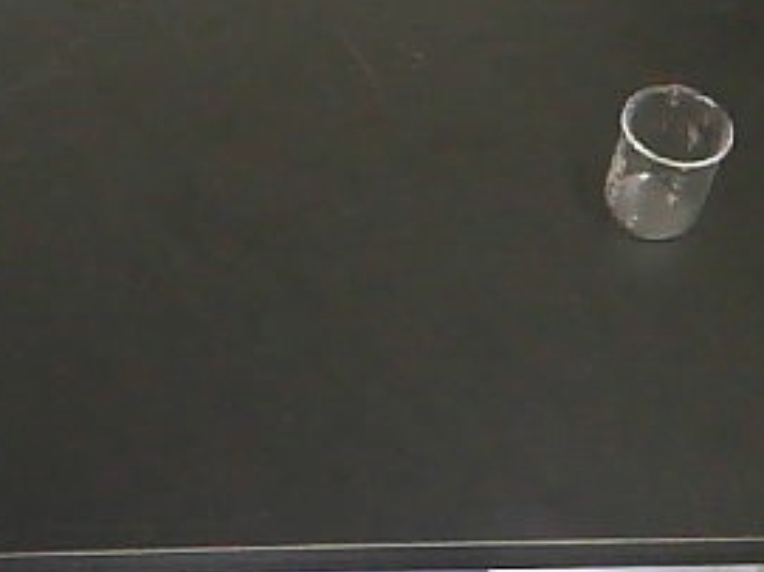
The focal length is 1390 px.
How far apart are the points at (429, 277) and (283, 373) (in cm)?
8.3
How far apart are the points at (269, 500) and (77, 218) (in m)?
0.170
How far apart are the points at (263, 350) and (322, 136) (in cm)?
13.3
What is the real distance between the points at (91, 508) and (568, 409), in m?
0.204
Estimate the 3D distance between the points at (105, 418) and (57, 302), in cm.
6.3
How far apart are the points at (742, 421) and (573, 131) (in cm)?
16.6
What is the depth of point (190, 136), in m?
0.689
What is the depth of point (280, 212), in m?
0.661
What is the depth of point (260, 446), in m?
0.577
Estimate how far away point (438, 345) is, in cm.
61.1
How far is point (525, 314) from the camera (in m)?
0.619
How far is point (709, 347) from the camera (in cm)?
60.2
